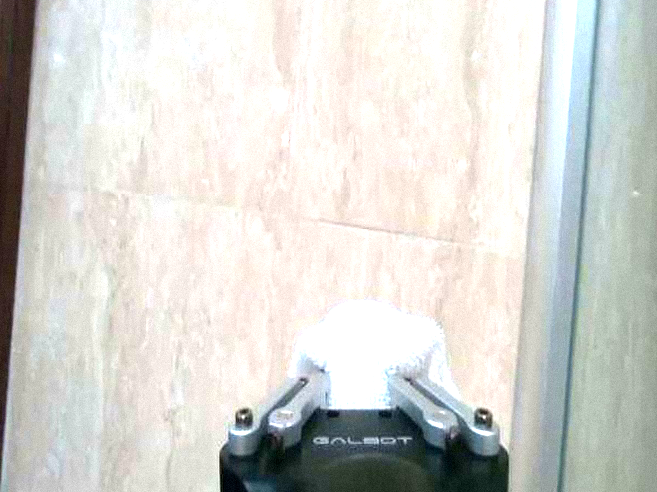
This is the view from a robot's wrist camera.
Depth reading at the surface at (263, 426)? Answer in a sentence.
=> It's about 12.7 centimeters away.
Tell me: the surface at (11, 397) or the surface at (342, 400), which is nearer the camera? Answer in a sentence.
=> The surface at (342, 400) is closer.
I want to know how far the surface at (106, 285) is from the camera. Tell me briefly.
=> 34.1 centimeters from the camera.
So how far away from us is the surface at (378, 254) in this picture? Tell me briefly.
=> 35.9 centimeters, roughly.
